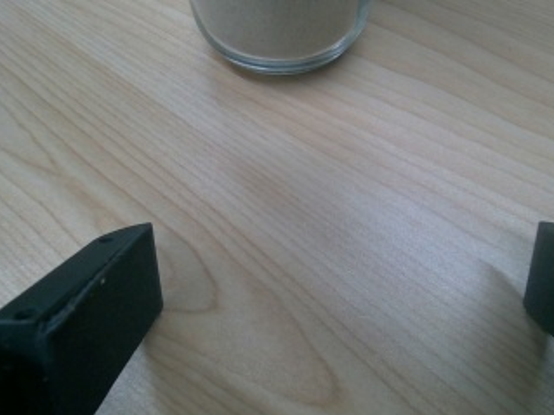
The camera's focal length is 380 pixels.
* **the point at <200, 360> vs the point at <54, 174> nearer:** The point at <200, 360>
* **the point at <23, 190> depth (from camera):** 106 millimeters
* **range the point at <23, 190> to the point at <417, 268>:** 105 millimeters
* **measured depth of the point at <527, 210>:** 94 millimeters
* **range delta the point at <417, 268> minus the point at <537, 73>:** -26 millimeters
